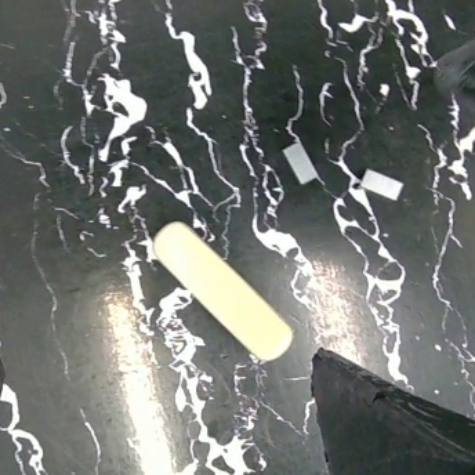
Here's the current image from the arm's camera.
sideways alignment to the cream rounded bar at [214, 282] ... Right: 0.034m
gripper approach offset of the cream rounded bar at [214, 282] ... 0.130m
